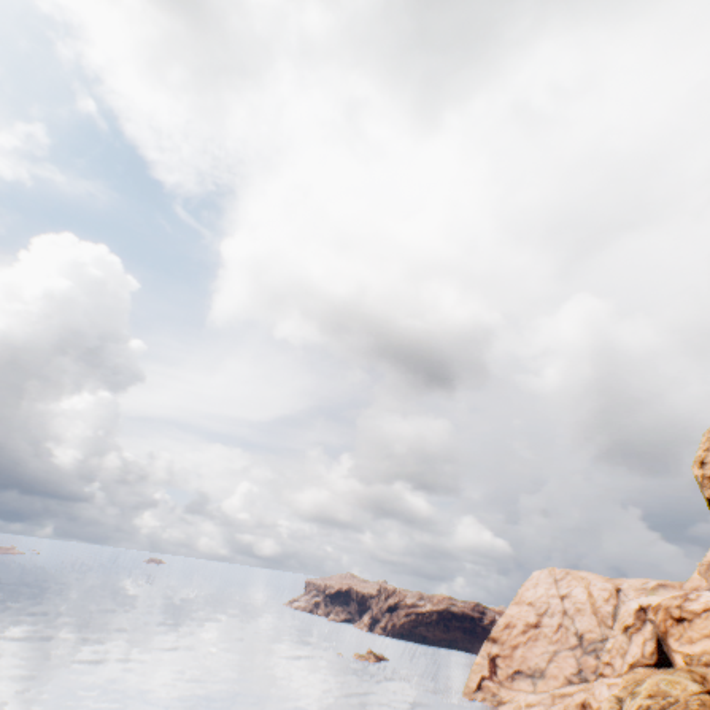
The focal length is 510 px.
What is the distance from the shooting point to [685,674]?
65587 mm

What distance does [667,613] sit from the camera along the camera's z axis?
79.7m

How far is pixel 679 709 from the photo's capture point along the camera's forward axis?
59906 mm

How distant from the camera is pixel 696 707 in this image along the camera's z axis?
59569mm

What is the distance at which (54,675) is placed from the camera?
240 ft

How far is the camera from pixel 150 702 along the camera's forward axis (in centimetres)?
6820

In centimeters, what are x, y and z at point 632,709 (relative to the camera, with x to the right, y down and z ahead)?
(3455, 4482, 6255)

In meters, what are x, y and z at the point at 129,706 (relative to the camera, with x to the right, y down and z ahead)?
(-31.67, 49.21, 65.74)

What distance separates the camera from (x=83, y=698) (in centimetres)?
6594

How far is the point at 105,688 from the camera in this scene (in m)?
71.1

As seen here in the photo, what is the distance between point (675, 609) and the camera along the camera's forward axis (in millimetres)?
79089
